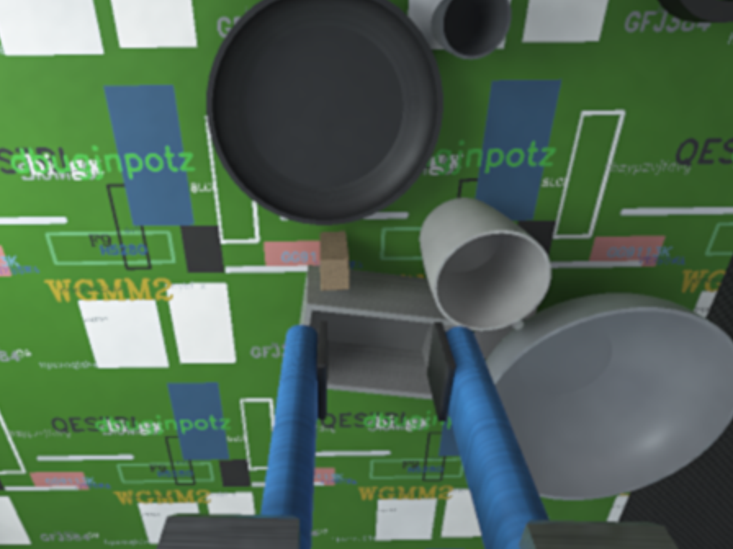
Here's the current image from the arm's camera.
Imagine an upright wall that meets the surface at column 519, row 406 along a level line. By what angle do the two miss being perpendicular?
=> 29 degrees
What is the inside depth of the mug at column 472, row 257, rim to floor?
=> 82 mm
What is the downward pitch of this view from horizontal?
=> 60 degrees
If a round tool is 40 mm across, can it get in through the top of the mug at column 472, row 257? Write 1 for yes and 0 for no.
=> 1
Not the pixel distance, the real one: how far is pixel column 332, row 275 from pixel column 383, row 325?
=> 120 mm
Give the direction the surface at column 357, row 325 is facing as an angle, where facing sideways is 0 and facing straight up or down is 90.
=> 90 degrees
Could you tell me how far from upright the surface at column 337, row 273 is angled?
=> 90 degrees
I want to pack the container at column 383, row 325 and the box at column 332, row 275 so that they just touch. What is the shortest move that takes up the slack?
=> 7 mm
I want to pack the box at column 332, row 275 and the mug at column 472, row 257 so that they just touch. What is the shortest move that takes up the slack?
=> 66 mm
